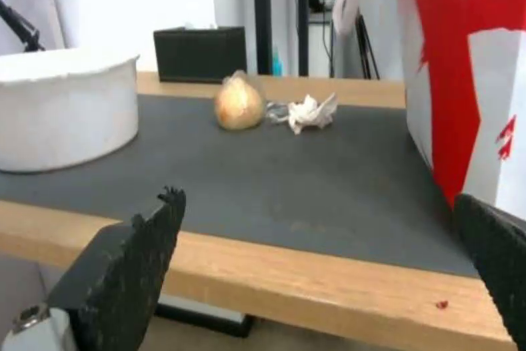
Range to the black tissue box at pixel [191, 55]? 81.6 cm
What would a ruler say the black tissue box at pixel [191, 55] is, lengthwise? 22.9 cm
